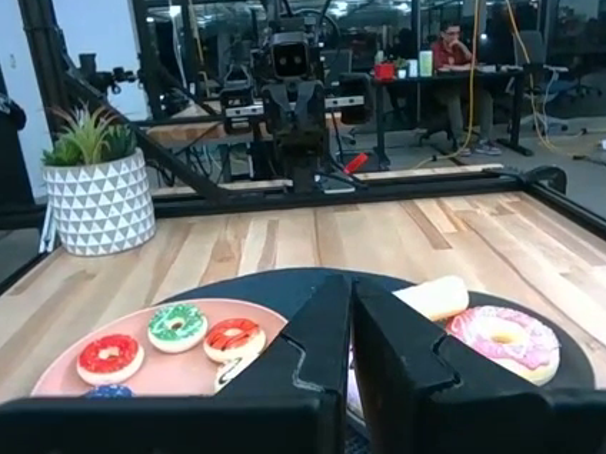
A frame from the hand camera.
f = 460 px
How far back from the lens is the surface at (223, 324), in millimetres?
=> About 398 millimetres.
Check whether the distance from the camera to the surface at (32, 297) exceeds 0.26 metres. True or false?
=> True.
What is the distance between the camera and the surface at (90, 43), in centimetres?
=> About 299.4 centimetres.
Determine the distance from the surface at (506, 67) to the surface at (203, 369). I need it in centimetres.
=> About 441.2 centimetres.
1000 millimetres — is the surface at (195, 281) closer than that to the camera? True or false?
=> True.
